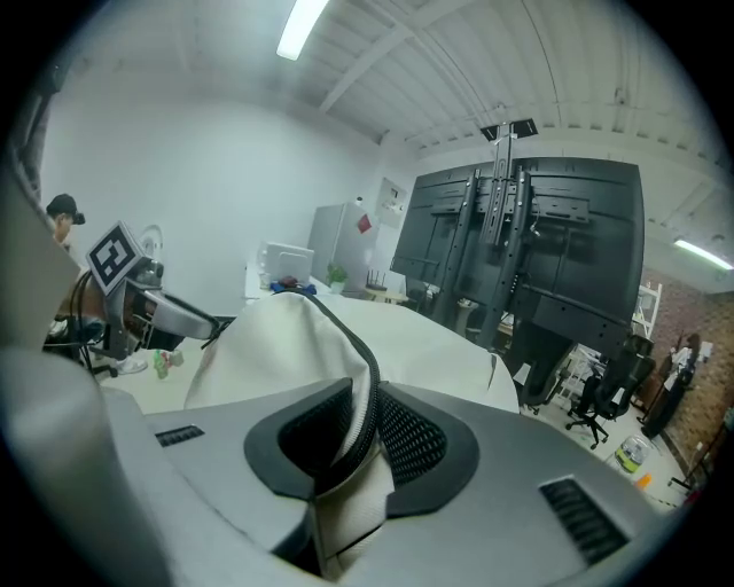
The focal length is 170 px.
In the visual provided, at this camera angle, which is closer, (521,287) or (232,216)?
(521,287)

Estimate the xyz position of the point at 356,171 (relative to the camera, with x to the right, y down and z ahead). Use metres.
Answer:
(-0.132, -1.580, 1.998)

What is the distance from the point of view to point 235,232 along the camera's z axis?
4.975ft

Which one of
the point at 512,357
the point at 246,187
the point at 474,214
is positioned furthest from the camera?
the point at 246,187

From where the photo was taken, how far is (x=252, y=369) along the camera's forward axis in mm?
132

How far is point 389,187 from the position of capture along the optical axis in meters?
2.236

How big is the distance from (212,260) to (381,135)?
2815 mm

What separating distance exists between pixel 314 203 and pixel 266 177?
614mm

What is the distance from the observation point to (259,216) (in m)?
1.604

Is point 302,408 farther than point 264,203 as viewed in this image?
No

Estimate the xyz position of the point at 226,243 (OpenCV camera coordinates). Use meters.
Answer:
(-1.456, -0.511, 1.495)

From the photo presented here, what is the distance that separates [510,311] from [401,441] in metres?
0.684

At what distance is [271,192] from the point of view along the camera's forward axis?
1589mm

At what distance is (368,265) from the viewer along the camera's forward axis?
6.372ft

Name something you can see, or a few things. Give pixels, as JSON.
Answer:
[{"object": "dark zipper track", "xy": [372, 392]}]

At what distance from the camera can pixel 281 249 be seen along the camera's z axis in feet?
3.234

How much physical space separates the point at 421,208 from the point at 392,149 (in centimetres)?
191.8

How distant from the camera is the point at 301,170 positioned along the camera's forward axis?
1.674 m
